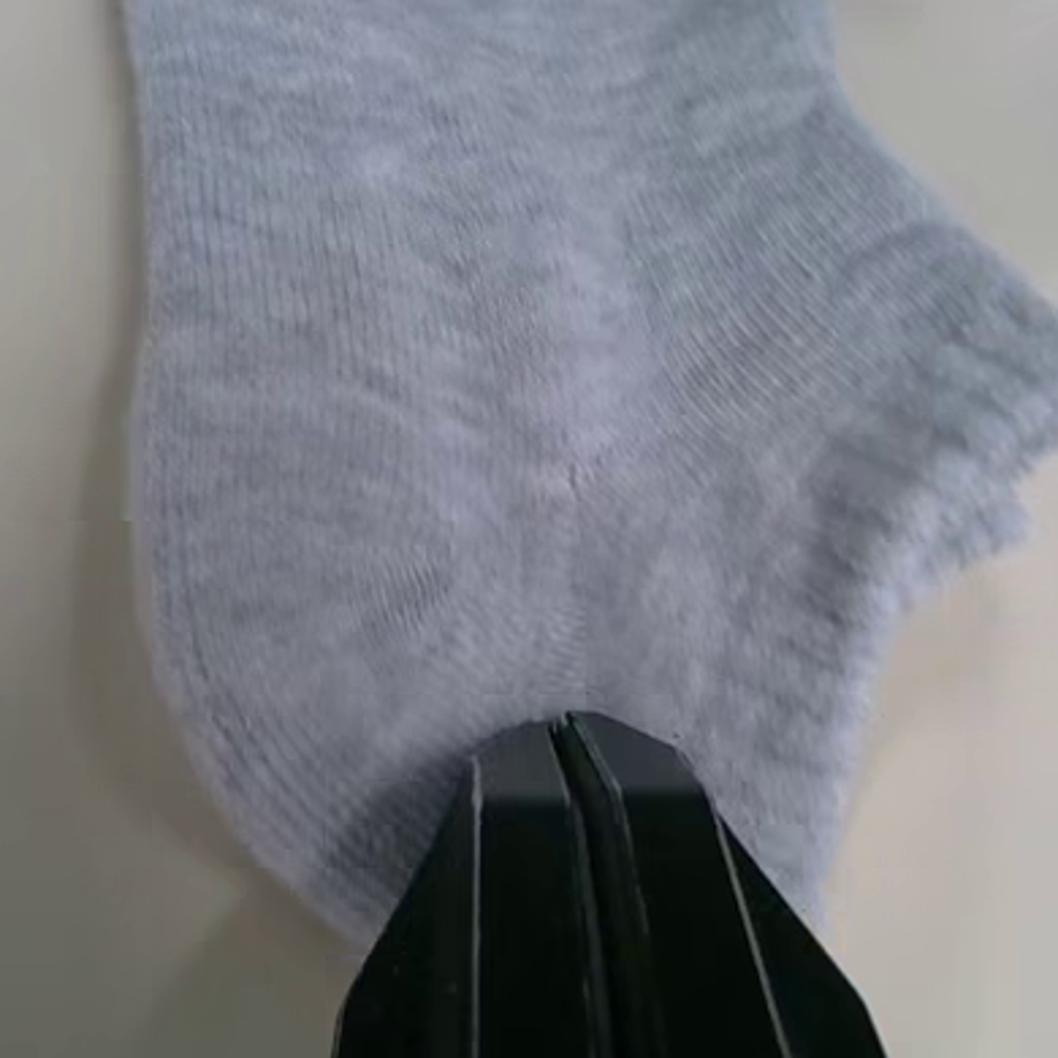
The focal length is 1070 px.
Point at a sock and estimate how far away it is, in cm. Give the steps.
Location: (581, 381)
Edges: (136, 470), (1034, 459)
Apparent size = √((1034 - 136)² + (470 - 459)²) = 898 px
Real size ≈ 8.4 cm
Distance from the camera = focal length × real size / apparent size = 1070 × 8.4 / 898 = 10.0 cm
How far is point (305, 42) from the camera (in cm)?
11.0
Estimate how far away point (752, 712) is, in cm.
9.6
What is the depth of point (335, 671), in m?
0.088
